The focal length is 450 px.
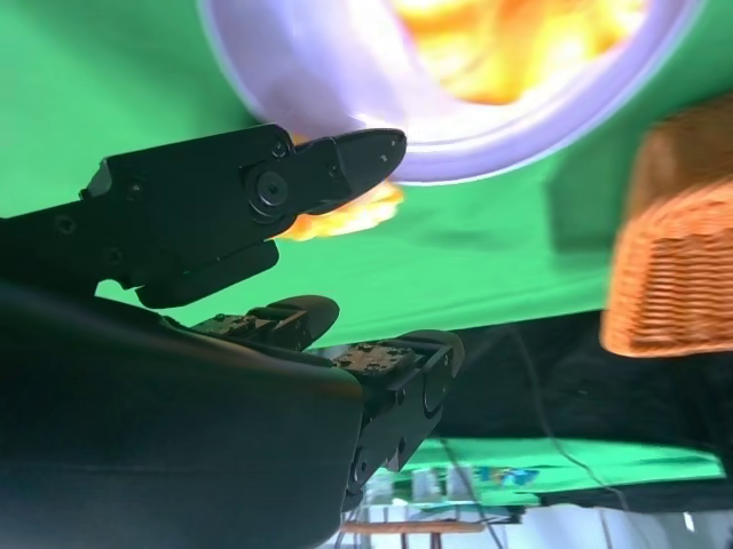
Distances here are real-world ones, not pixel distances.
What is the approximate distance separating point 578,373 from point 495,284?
1.441 feet

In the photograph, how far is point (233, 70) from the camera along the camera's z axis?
21.4 cm

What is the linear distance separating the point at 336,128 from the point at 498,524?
1.485m

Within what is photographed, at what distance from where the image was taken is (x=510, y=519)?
1363mm

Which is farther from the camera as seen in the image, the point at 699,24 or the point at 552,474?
the point at 552,474

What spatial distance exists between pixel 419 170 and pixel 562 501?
1046 mm

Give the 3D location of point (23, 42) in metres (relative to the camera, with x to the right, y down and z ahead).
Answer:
(-0.162, -0.108, 0.206)

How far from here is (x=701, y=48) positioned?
21.3 centimetres

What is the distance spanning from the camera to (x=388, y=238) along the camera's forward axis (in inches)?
13.17

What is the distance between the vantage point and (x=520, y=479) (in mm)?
814

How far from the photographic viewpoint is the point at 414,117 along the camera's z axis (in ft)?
0.803

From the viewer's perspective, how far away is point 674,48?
213 mm

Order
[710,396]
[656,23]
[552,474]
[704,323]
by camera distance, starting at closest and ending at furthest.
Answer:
[656,23] < [704,323] < [710,396] < [552,474]

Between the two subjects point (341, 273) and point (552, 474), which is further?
point (552, 474)

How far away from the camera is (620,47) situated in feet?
0.647

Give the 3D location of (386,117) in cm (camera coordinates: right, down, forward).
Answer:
(0.8, -8.6, 24.5)

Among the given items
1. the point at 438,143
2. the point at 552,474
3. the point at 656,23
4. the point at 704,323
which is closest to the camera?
the point at 656,23

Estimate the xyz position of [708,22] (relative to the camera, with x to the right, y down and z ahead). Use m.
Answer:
(0.154, -0.115, 0.202)

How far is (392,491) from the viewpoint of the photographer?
78.5cm

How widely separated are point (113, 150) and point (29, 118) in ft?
0.137

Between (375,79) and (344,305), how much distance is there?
237 mm

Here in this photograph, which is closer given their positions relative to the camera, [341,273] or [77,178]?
[77,178]

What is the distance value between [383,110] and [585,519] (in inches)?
64.42
